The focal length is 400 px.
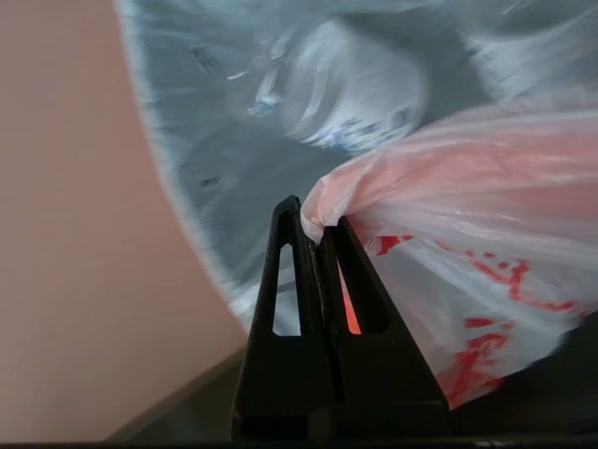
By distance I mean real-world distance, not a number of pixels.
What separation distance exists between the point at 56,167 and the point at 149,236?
0.179 m

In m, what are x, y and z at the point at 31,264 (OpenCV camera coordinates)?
(-0.396, 0.059, 0.567)

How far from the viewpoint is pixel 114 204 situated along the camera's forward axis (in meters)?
0.641

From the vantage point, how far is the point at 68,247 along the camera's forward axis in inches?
23.55

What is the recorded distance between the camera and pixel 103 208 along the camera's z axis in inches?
24.82

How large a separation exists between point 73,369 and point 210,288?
0.845ft

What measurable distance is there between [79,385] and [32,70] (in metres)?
0.485

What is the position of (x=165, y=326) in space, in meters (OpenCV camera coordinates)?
(-0.239, 0.181, 0.700)

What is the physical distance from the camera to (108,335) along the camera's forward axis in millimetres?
640

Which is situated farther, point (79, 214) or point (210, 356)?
point (210, 356)

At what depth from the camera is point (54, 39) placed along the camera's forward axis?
1.894 feet

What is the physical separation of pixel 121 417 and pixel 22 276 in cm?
29.3

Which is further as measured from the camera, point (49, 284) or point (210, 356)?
point (210, 356)

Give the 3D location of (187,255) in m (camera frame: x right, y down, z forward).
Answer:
(-0.204, 0.056, 0.721)

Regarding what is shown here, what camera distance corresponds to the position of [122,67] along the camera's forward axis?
640 millimetres

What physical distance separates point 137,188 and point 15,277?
223 mm

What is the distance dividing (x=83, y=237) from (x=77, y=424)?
302 mm

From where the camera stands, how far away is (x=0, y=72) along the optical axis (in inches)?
21.16

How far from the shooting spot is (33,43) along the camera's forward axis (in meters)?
0.560

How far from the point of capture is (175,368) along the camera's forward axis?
722 millimetres

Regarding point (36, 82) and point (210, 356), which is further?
point (210, 356)
